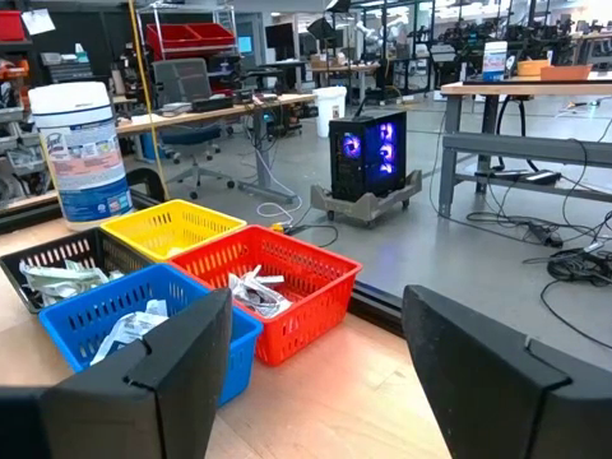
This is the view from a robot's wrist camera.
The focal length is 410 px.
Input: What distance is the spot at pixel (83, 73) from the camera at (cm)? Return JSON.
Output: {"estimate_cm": 555.0}
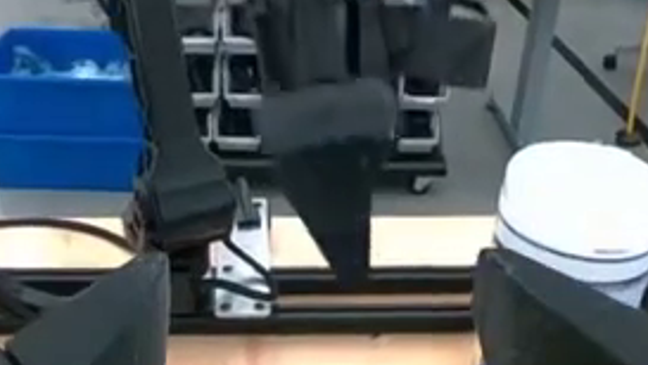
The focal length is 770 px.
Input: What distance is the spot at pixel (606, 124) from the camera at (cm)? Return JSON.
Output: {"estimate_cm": 314.2}
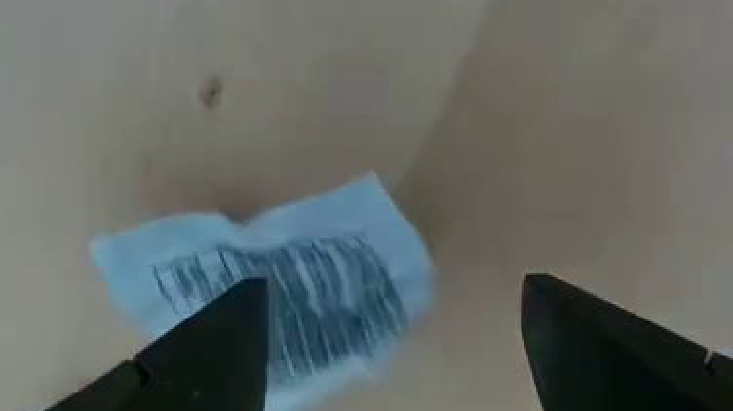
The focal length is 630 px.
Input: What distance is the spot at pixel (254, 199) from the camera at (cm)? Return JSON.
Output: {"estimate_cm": 11.8}
